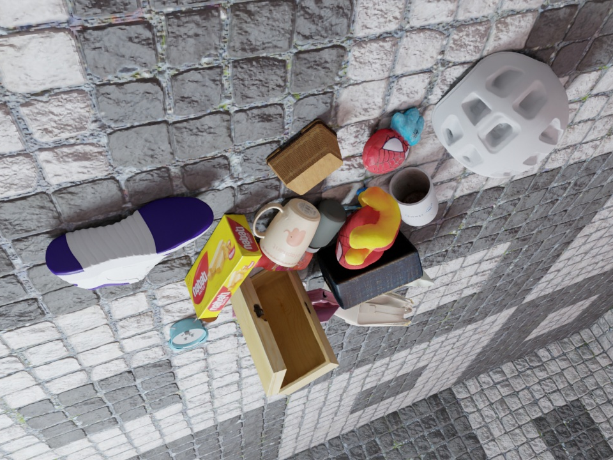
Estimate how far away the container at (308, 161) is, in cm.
92.4
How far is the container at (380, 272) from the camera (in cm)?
123.0
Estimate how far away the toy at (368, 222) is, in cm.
110.5
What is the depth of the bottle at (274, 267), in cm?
114.1
